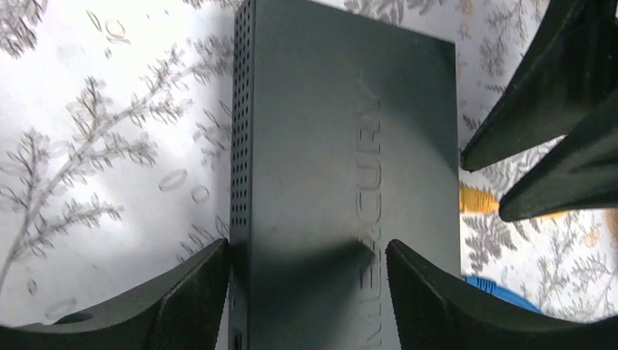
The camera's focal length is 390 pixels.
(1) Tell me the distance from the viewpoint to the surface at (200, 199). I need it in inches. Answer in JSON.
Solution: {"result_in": 5.9}
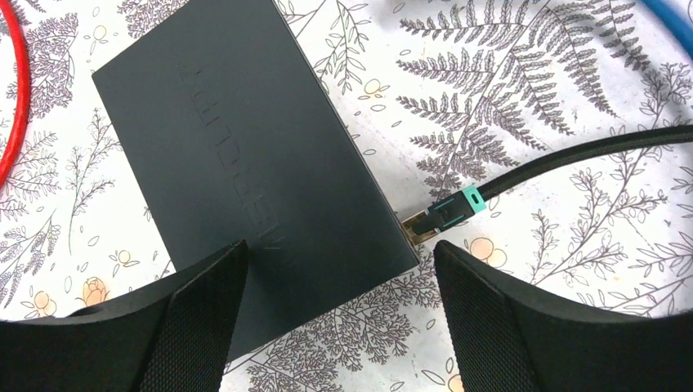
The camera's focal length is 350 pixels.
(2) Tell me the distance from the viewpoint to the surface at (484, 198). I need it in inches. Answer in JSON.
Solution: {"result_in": 5.8}
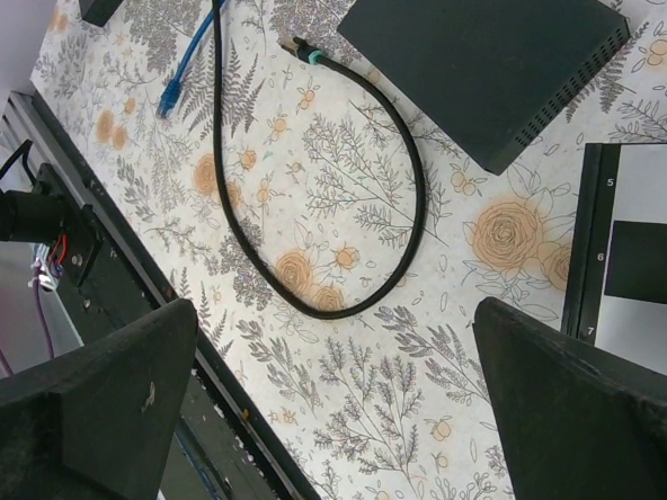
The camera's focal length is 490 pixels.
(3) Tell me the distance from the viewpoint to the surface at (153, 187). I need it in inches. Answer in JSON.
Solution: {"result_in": 20.4}
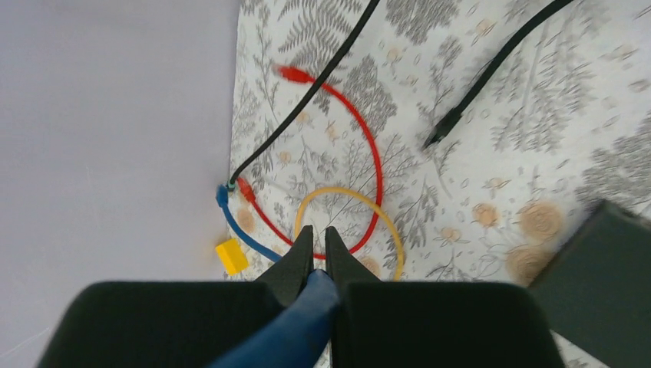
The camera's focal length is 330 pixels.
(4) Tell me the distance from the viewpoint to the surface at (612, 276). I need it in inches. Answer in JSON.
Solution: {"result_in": 8.4}
